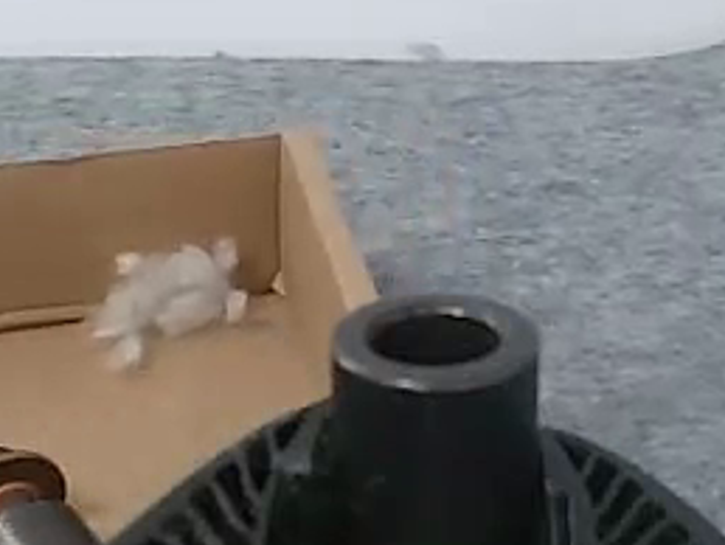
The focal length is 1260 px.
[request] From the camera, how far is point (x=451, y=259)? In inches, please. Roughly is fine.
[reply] 12
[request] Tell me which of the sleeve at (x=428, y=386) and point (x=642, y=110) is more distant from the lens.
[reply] point (x=642, y=110)
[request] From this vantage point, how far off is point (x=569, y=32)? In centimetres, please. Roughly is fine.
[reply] 42
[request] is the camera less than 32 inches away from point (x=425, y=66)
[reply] yes
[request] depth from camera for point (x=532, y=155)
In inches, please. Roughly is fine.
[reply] 14
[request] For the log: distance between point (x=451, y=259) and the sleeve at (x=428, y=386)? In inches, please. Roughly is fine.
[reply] 8
